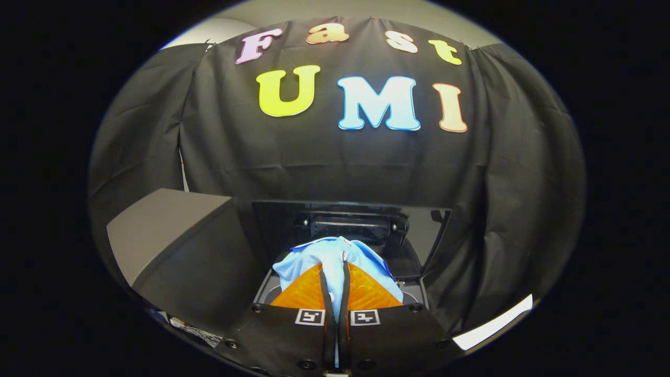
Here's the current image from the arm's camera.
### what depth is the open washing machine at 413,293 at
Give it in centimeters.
roughly 28.6 cm

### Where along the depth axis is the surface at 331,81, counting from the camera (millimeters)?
roughly 606 mm

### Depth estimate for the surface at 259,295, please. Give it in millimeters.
roughly 269 mm

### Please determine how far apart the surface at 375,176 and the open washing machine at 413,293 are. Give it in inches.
roughly 22.0 in

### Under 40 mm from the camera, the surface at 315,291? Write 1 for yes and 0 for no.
0

